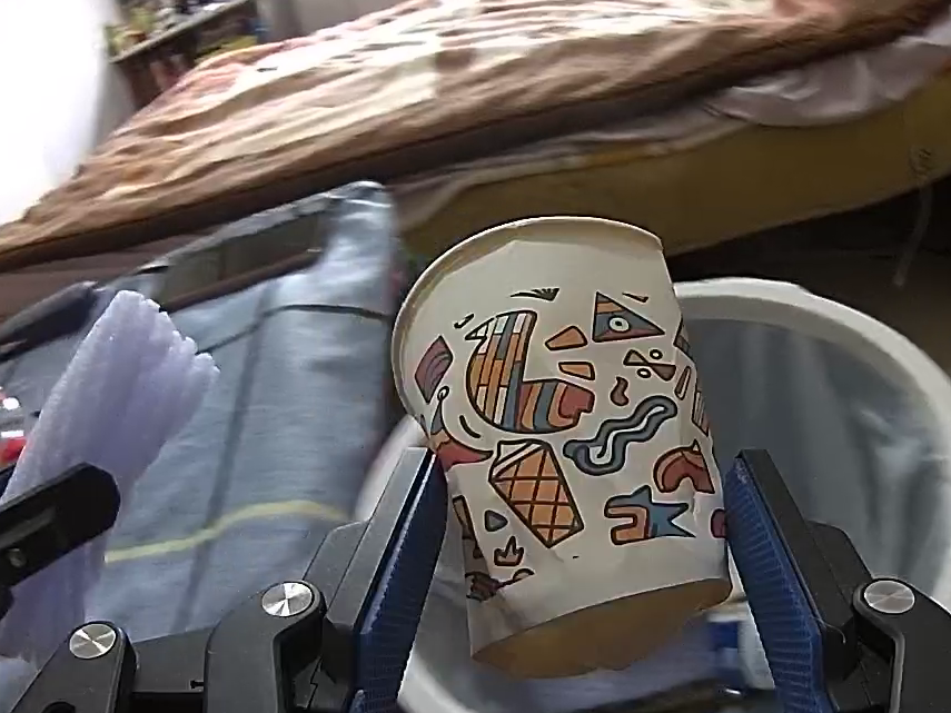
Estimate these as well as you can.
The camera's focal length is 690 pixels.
* **width (the cup):** 4.8cm
* **closer to camera (the cup vs the white trash bin):** the cup
